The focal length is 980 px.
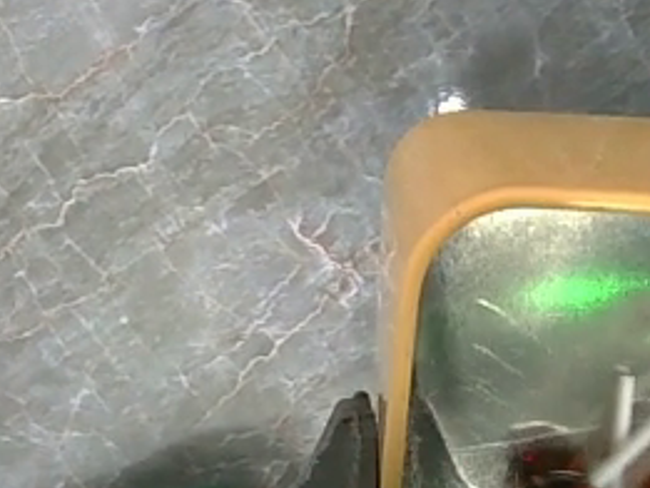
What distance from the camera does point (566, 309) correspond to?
0.561 ft

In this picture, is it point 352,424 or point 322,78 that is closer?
point 352,424

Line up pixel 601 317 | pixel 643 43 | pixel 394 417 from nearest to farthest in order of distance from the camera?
pixel 394 417 → pixel 601 317 → pixel 643 43

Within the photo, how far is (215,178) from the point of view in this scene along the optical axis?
225 millimetres

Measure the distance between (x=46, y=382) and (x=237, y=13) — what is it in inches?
4.11

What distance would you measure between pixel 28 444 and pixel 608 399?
0.496 feet

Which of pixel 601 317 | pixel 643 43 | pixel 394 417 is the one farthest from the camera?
pixel 643 43

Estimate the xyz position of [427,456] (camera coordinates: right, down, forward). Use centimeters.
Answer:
(1.2, 2.5, 11.3)

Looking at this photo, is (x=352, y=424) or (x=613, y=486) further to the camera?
(x=613, y=486)

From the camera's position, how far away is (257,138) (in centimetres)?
22.0

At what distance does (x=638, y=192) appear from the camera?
11.2 centimetres

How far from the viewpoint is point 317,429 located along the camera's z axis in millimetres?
234

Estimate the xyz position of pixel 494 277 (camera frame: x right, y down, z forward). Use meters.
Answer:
(0.030, 0.006, 0.168)

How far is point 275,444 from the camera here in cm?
23.7

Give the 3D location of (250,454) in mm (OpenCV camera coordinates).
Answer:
(-18, 52, 240)

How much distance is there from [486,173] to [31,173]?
0.146 meters

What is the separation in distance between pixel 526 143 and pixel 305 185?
9.3cm

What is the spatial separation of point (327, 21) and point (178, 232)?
0.060 m

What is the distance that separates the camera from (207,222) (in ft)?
0.747

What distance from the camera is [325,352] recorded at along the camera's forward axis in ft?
0.748

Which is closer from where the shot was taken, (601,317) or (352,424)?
(352,424)

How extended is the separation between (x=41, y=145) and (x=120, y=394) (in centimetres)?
6.3

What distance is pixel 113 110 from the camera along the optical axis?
0.745 ft
